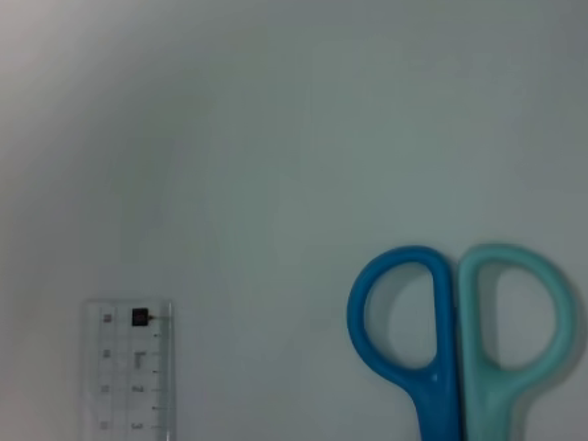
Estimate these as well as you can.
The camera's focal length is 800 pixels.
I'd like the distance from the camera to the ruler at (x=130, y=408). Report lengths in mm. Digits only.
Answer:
229
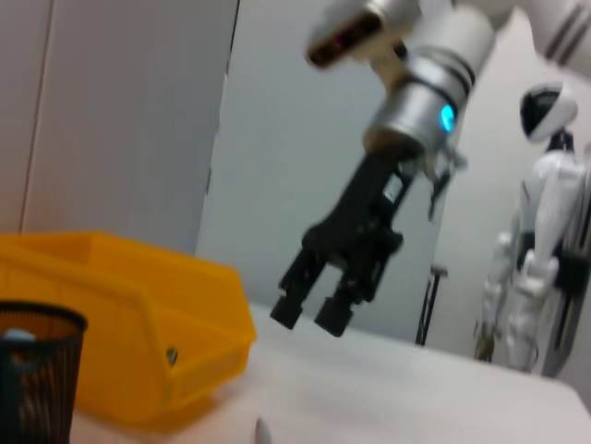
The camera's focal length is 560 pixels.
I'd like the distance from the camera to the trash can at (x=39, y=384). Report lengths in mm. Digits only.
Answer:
340
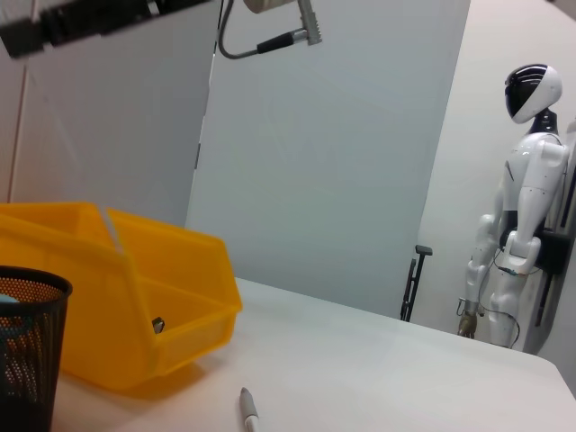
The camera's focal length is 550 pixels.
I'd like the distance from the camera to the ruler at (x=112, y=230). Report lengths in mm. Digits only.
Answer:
584
